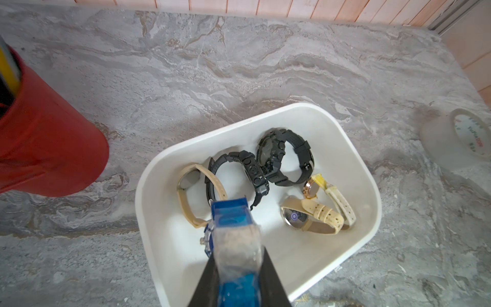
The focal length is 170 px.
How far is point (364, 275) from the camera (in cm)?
22.7
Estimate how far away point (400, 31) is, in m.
0.432
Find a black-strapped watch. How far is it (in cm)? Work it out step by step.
Position in the image: (270, 155)
Edge pixels: (285, 129), (285, 186)
Span in the image = 186 - 129 = 57 px
Real span ≈ 7.0 cm
Depth = focal length × real span / span in the image = 170 × 7.0 / 57 = 20.9 cm
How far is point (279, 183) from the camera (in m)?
0.222
